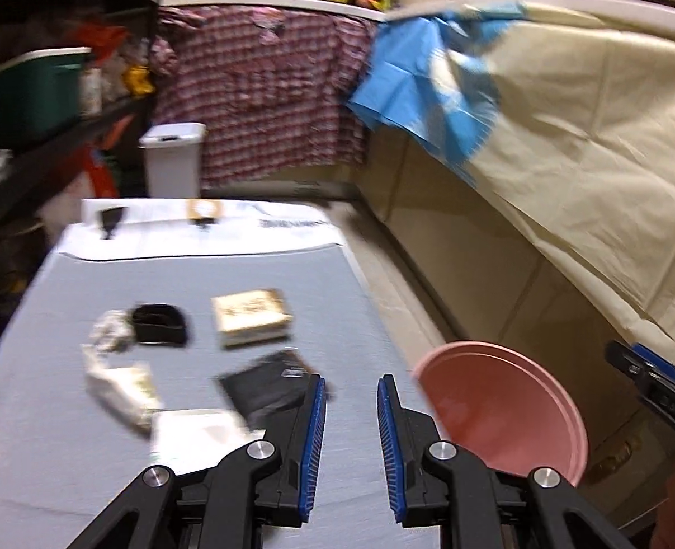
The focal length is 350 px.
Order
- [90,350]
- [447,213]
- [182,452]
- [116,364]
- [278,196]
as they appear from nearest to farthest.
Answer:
1. [182,452]
2. [90,350]
3. [116,364]
4. [447,213]
5. [278,196]

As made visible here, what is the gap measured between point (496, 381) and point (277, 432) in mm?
458

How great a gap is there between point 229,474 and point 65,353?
13.22 inches

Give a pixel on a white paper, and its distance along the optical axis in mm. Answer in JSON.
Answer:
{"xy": [199, 432], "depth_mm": 237}

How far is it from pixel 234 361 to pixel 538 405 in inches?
16.25

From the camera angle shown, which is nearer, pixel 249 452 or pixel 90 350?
pixel 249 452

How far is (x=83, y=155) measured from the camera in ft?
2.154

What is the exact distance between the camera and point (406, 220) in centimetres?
99.7

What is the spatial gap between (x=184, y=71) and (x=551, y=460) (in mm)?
1408

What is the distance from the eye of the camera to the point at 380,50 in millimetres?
1021

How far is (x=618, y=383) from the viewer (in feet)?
1.148

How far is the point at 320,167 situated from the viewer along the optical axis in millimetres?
1359

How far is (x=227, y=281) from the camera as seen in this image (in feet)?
1.369

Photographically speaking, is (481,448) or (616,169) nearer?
(616,169)

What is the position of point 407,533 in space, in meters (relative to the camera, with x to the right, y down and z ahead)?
(0.050, 0.188, 0.196)

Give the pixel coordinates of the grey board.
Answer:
(73, 494)

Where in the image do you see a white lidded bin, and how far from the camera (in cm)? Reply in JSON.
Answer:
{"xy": [172, 158], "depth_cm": 94.2}

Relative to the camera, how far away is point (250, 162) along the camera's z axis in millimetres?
1234

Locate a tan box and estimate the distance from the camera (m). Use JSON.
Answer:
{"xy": [252, 318], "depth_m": 0.334}

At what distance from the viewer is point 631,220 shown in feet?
1.004

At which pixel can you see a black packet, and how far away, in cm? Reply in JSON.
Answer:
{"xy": [263, 390], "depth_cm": 28.7}

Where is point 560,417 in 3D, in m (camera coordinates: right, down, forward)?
(0.303, 0.190, 0.368)
